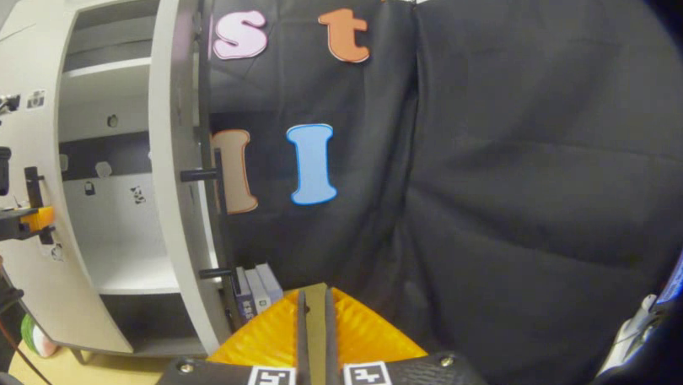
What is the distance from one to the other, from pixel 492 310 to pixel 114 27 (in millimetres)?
1326

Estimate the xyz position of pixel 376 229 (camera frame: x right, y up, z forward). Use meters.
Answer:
(0.126, -0.147, 0.943)

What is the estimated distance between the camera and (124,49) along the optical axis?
0.464 m

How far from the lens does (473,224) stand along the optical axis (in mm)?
697

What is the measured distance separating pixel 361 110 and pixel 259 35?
407mm

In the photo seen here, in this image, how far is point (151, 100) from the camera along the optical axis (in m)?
0.137

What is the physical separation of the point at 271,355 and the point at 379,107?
818mm

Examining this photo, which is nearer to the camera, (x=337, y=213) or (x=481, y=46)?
(x=481, y=46)

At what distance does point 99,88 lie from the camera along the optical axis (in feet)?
1.221

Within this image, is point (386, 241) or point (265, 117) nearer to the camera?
point (265, 117)

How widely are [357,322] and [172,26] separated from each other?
9.31 inches

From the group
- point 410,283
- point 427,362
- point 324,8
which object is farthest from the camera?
point 410,283

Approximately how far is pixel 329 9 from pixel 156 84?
78.9 cm

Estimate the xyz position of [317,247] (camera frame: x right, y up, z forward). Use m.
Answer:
(-0.078, -0.212, 0.890)

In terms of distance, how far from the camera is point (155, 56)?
130mm

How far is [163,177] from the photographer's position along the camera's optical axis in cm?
15.1

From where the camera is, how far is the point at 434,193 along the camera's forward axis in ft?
2.662

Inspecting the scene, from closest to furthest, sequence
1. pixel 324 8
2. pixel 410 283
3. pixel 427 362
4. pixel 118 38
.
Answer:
pixel 427 362, pixel 118 38, pixel 324 8, pixel 410 283

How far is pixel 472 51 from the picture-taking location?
0.584 m

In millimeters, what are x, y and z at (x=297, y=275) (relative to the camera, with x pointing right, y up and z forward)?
(-150, -335, 905)

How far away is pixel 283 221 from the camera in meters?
0.835

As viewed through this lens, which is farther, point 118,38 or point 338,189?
point 338,189

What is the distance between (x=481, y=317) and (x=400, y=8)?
1.164 meters
